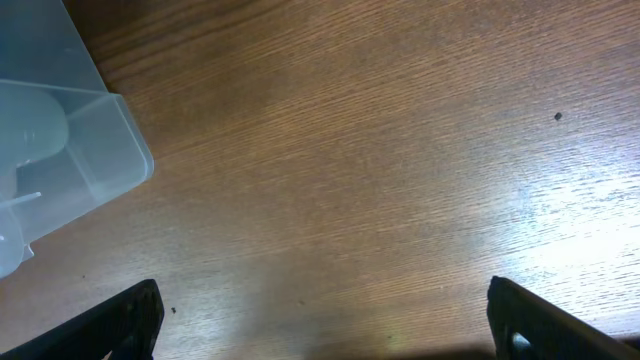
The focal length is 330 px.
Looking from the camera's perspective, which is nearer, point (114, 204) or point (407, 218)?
point (407, 218)

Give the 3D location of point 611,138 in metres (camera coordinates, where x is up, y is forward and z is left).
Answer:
(0.026, 0.210, -0.192)

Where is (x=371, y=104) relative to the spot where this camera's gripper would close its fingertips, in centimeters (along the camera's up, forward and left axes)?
(8.8, 13.8, -3.9)

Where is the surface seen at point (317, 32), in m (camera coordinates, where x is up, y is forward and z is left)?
(0.103, 0.227, 0.000)

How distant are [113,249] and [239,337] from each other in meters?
0.148

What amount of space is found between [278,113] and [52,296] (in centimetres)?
32.3

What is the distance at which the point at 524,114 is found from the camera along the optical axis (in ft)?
0.709

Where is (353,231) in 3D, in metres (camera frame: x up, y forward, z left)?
(-0.042, 0.260, -0.029)

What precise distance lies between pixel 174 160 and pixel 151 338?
0.676ft

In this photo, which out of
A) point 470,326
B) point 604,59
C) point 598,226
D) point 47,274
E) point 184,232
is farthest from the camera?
point 47,274

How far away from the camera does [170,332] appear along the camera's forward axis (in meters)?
0.325

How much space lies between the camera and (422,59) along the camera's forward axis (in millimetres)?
219

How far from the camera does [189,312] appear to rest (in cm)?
31.3

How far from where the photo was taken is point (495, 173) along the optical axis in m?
0.229

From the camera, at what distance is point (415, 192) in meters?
0.243

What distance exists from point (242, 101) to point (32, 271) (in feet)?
0.993

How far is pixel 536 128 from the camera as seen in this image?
21.7cm

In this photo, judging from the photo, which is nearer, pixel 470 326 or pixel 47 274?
pixel 470 326

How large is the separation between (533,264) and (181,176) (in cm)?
28.7

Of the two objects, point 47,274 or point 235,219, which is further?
point 47,274

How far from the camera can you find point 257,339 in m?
0.306

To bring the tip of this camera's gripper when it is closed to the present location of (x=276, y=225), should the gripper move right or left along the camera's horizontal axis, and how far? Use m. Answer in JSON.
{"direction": "left", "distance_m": 0.034}

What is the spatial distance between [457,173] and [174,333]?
306 mm

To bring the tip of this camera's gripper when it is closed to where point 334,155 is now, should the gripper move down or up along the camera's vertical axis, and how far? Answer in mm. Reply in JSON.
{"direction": "up", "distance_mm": 53}

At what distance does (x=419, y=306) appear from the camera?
26.7 centimetres

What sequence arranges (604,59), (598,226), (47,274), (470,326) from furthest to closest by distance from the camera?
(47,274)
(470,326)
(598,226)
(604,59)

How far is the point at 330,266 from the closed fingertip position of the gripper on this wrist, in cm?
18.2
